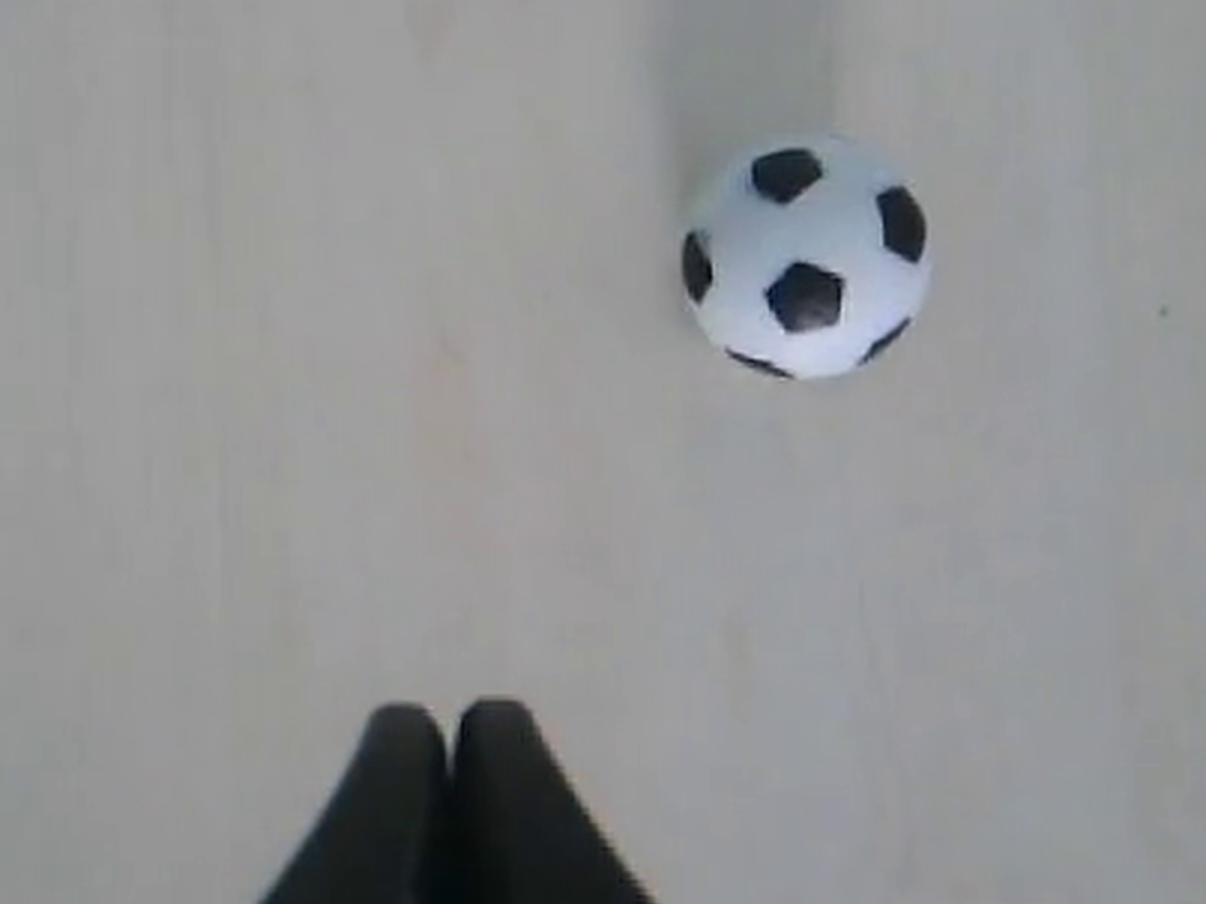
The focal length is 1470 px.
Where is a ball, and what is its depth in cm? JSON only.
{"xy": [806, 246], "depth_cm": 19.9}
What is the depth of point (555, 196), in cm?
22.7
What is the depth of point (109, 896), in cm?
20.8
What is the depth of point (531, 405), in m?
0.224
